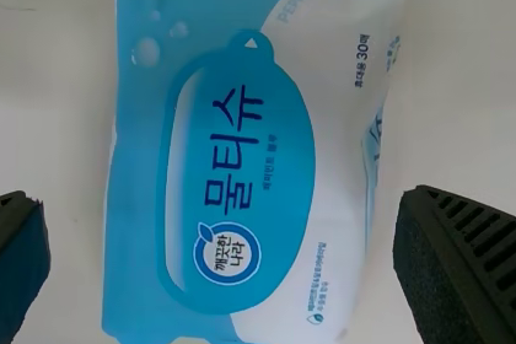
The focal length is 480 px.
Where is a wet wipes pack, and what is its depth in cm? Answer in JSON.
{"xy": [258, 46], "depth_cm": 11.9}
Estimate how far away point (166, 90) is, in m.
0.124
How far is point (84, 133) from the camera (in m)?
0.180
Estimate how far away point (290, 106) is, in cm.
12.0
